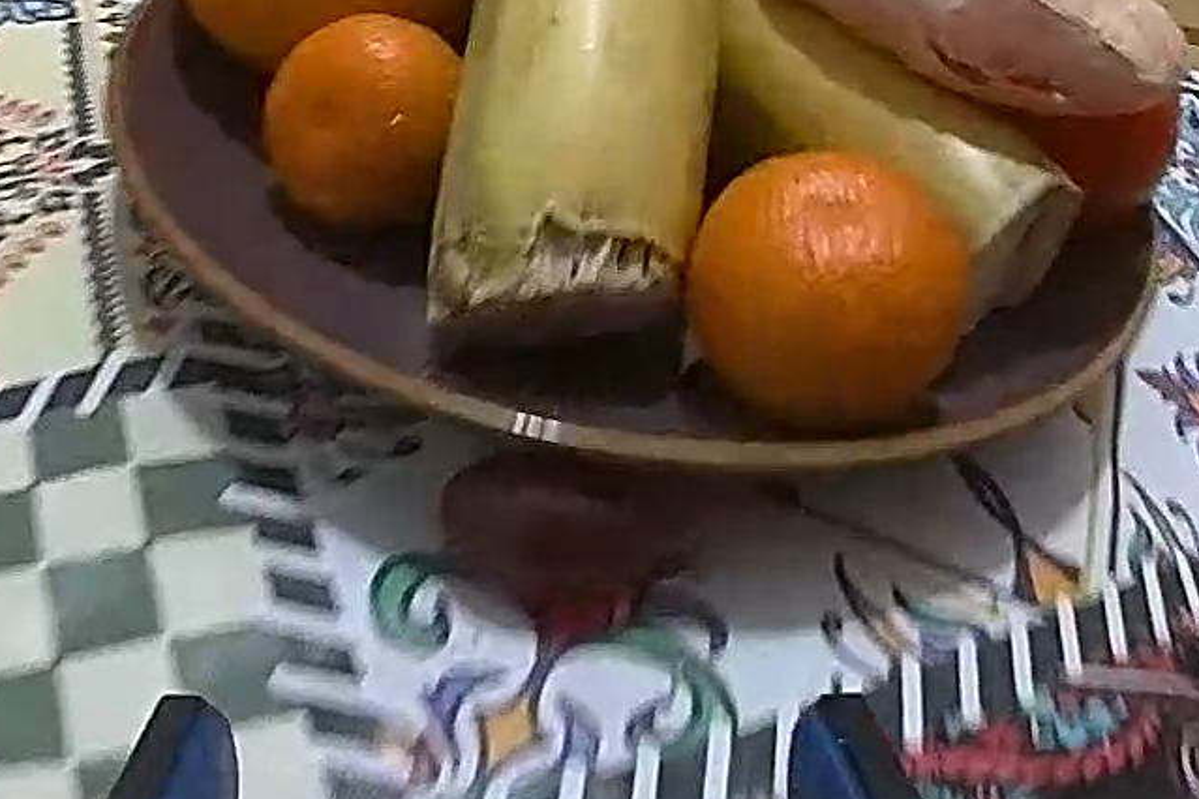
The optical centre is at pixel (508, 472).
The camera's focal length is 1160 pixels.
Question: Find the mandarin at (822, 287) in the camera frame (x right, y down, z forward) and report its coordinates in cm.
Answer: (3.8, -1.7, 14.0)

